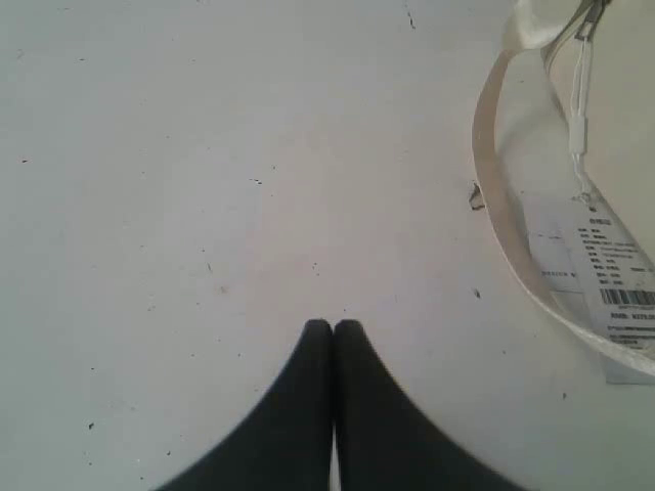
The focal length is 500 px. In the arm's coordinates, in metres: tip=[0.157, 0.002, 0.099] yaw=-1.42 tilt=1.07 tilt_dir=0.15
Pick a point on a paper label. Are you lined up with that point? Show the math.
Paper label: at (604, 277)
Spot straight below the gripper: (326, 483)
Error right in the image: about 0.143 m
Error up in the image: about 0.097 m
Image right, in the arm's axes = (cos(yaw), sin(yaw)) = (cos(-1.42), sin(-1.42)) = (0.150, -0.989)
Image up, in the arm's axes = (-sin(yaw), cos(yaw)) = (0.989, 0.150)
Move = error right * image right + error up * image up = 0.143 * (0.150, -0.989) + 0.097 * (0.989, 0.150) = (0.117, -0.127) m
Goal = tip + move = (0.157, 0.002) + (0.117, -0.127) = (0.274, -0.125) m
Distance to move = sqrt(0.117^2 + (-0.127)^2) = 0.173 m
Lined up (within 0.02 m)? 0.173 >= 0.02, so no
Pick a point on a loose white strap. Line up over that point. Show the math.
Loose white strap: at (491, 205)
Spot straight below the gripper: (326, 483)
Error right in the image: about 0.095 m
Error up in the image: about 0.143 m
Image right, in the arm's axes = (cos(yaw), sin(yaw)) = (cos(-1.42), sin(-1.42)) = (0.150, -0.989)
Image up, in the arm's axes = (-sin(yaw), cos(yaw)) = (0.989, 0.150)
Move = error right * image right + error up * image up = 0.095 * (0.150, -0.989) + 0.143 * (0.989, 0.150) = (0.156, -0.073) m
Goal = tip + move = (0.157, 0.002) + (0.156, -0.073) = (0.313, -0.071) m
Distance to move = sqrt(0.156^2 + (-0.073)^2) = 0.172 m
Lined up before the move (within 0.02 m)? 0.172 >= 0.02, so no
